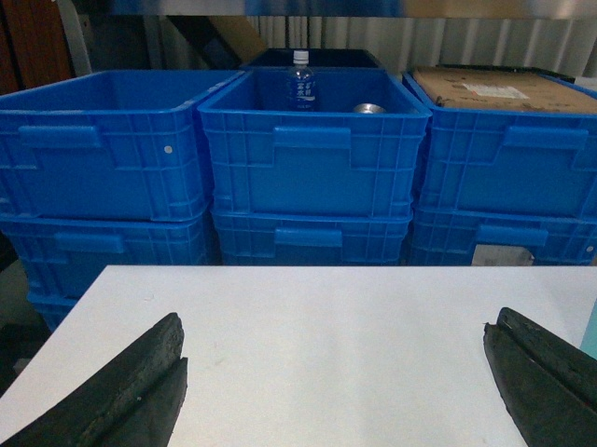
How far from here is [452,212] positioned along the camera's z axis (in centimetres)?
58.7

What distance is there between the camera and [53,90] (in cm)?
62.2

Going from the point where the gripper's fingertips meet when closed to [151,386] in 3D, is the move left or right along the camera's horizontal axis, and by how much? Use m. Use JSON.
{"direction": "left", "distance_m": 0.042}

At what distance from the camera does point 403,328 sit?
0.444 meters

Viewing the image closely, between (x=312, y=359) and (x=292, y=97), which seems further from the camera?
(x=292, y=97)

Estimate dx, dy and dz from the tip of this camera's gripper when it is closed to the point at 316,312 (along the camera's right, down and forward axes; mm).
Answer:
(4, 75, 367)

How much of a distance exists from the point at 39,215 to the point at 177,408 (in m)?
0.573

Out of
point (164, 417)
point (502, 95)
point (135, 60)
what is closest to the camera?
point (164, 417)

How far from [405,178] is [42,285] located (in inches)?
23.80

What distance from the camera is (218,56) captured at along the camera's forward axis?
4.036ft

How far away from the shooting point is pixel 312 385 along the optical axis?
376mm

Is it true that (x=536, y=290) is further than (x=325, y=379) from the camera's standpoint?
Yes

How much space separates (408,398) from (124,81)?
818 millimetres

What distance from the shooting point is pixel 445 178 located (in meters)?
0.567

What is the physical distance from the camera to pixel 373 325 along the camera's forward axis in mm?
449

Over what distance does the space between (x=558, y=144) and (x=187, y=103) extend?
0.501 metres

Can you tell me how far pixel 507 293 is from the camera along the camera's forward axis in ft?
1.645

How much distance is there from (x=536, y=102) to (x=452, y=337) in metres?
0.433

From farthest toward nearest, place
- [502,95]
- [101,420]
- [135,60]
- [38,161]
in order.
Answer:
[135,60], [502,95], [38,161], [101,420]

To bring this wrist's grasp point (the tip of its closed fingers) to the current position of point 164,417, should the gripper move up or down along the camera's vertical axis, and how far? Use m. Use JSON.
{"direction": "down", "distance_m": 0.022}

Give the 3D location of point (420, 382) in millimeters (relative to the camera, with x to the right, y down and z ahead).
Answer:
(114, 150, 379)

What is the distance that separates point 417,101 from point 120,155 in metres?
0.419

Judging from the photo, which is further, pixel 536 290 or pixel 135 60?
pixel 135 60

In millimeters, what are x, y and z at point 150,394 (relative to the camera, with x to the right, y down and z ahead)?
(-34, 35, 82)

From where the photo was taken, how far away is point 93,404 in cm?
6.7

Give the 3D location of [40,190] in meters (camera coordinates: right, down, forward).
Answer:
(-0.373, -0.062, 0.528)

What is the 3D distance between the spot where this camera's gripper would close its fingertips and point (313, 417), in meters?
0.286
